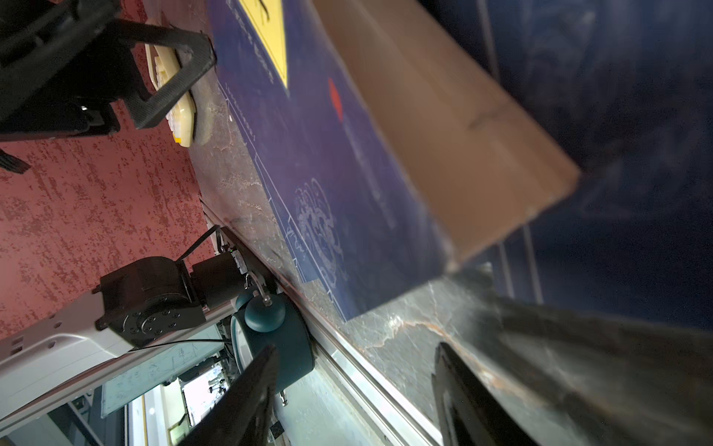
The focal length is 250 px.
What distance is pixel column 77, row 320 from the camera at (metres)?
0.249 metres
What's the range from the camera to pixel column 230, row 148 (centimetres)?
27.4 centimetres
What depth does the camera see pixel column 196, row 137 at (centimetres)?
40.2 centimetres
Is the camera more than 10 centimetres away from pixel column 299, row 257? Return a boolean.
true
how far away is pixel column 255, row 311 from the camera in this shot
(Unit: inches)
9.0 inches
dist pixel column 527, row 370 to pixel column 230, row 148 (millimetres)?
296 millimetres
